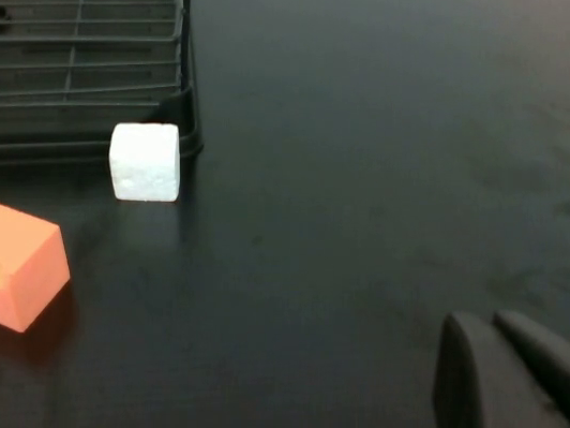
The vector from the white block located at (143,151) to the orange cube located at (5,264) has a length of 10.5 cm.
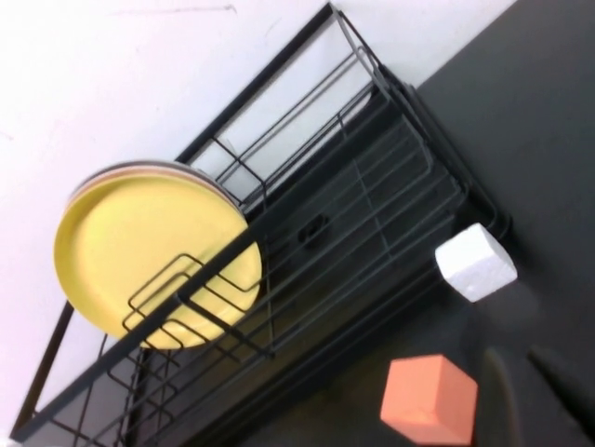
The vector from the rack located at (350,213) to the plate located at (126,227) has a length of 21.0 cm.
